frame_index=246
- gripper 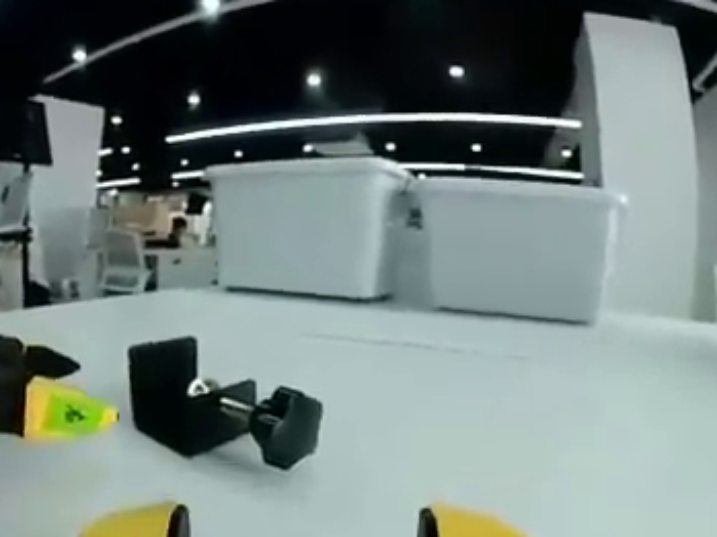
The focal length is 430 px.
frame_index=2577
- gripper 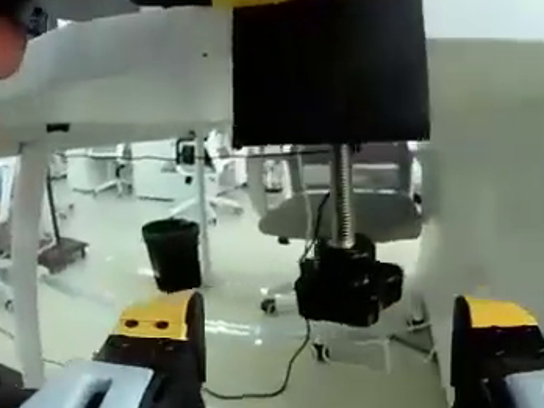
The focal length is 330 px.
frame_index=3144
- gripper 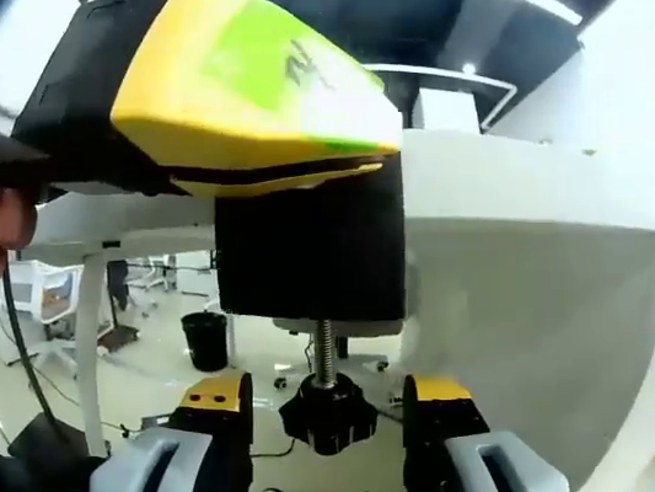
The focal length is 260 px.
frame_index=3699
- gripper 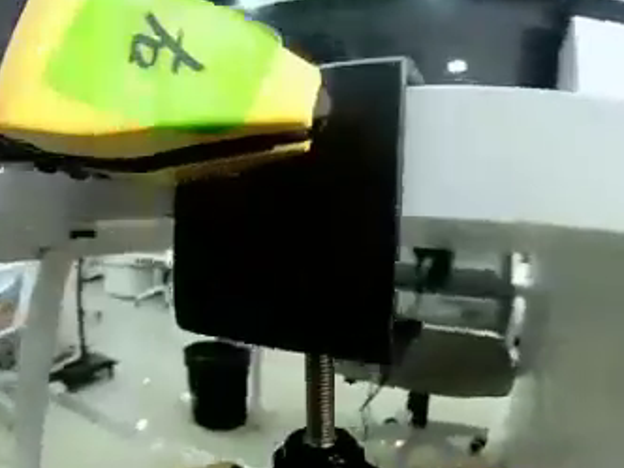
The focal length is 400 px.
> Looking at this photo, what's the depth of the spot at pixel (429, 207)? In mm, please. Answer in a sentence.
The depth is 64 mm.
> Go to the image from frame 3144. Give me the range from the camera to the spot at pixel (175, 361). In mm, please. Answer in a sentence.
It's about 1166 mm away.
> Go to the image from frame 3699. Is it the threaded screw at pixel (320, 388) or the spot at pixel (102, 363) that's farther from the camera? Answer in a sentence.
That would be the spot at pixel (102, 363).
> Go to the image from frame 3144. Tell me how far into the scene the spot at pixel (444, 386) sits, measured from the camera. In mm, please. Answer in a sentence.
I'd say 80 mm.
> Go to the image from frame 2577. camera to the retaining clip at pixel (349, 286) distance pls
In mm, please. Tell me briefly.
Estimated at 100 mm.
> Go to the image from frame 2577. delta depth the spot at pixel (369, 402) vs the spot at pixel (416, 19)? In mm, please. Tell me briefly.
Estimated 647 mm.
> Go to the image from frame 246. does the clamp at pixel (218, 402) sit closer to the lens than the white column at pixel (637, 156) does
yes
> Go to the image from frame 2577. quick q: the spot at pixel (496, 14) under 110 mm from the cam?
yes
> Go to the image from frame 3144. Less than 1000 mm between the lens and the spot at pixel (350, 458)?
yes
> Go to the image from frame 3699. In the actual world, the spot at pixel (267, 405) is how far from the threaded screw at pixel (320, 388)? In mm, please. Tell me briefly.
Straight line: 1515 mm.
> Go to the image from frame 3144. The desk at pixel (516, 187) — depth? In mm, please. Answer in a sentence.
It's about 56 mm away.
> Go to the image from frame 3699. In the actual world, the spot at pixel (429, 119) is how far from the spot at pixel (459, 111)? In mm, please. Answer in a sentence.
I get 5 mm.
